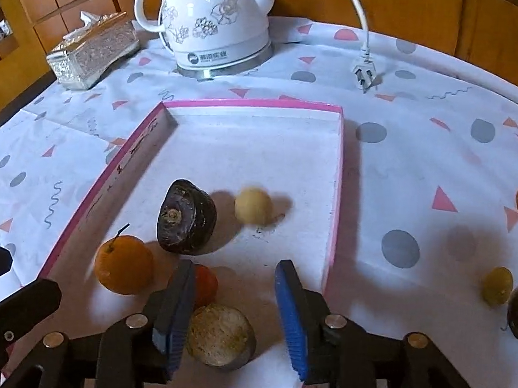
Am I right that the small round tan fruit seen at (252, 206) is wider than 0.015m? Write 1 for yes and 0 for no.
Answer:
1
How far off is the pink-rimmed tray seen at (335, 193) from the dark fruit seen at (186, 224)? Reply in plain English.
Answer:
Somewhere around 0.099m.
